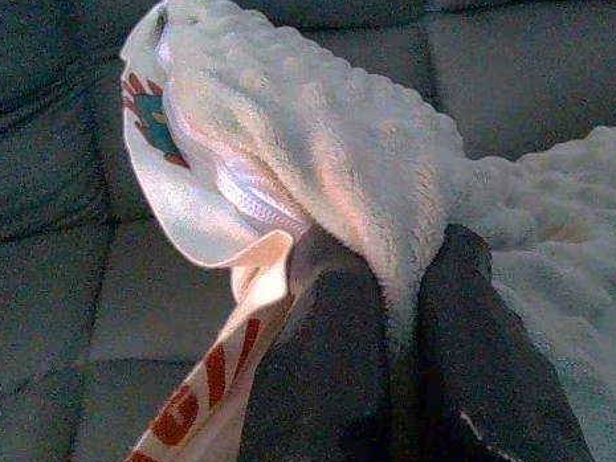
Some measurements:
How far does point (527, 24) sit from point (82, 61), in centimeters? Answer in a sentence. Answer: The direct distance between point (82, 61) and point (527, 24) works out to 65.6 cm.
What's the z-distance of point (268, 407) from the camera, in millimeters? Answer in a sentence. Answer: Measured from the camera, point (268, 407) is 62 mm away.
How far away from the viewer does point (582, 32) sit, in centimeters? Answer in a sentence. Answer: Looking through the camera, point (582, 32) is about 81.8 cm away.
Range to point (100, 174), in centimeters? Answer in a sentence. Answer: Point (100, 174) sits 79.8 cm from the camera.
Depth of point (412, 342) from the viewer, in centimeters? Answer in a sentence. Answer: The estimated depth of point (412, 342) from the camera is 7.3 cm.
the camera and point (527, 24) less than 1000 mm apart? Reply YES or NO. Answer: YES
